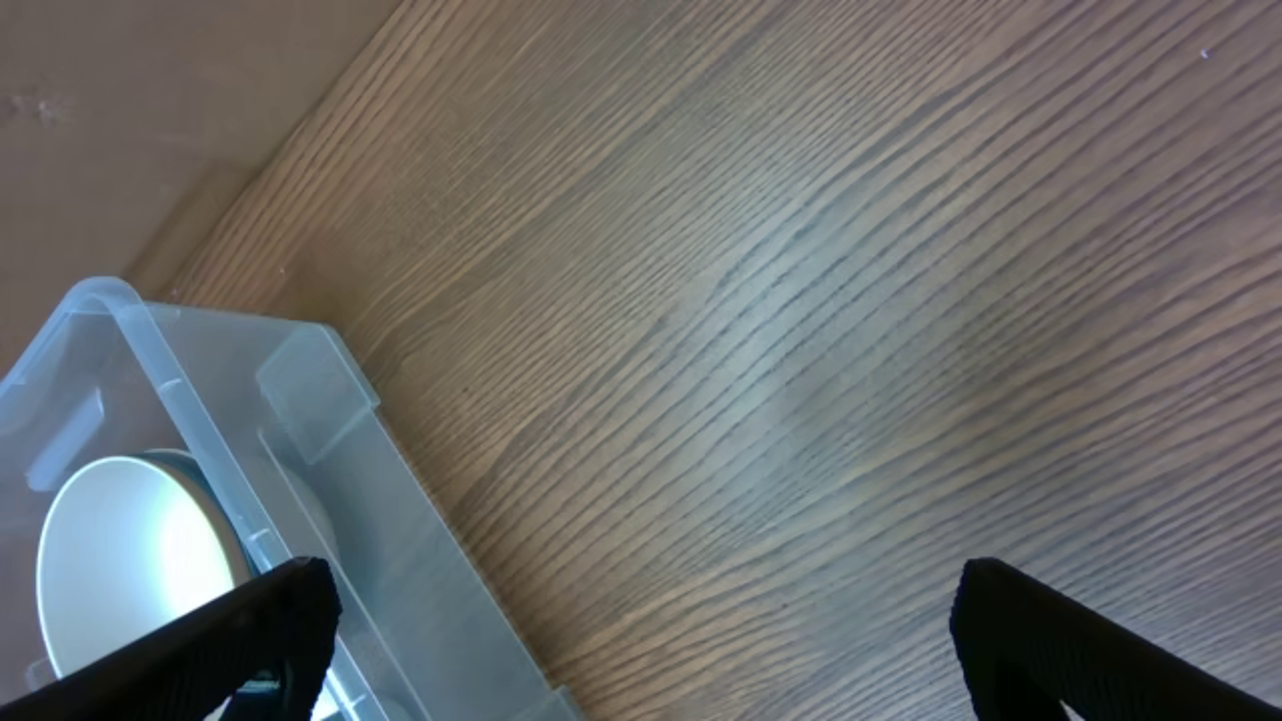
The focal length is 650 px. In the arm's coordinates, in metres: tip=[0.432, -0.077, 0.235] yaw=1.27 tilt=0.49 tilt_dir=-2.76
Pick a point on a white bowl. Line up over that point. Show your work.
White bowl: at (141, 559)
Spot straight below the gripper: (794, 404)
Gap right in the image ≈ -0.374 m
Gap up in the image ≈ -0.101 m
Image right, in the arm's axes = (cos(yaw), sin(yaw)) = (cos(1.27), sin(1.27)) = (0.296, 0.955)
Image up, in the arm's axes = (-sin(yaw), cos(yaw)) = (-0.955, 0.296)
Move = gap right * image right + gap up * image up = -0.374 * (0.296, 0.955) + (-0.101) * (-0.955, 0.296) = (-0.014, -0.387) m
Target = tip + move = (0.432, -0.077) + (-0.014, -0.387) = (0.418, -0.464) m
Distance to move = sqrt((-0.014)^2 + (-0.387)^2) = 0.387 m
Lined up already (within 0.02 m)? 0.387 >= 0.02, so no
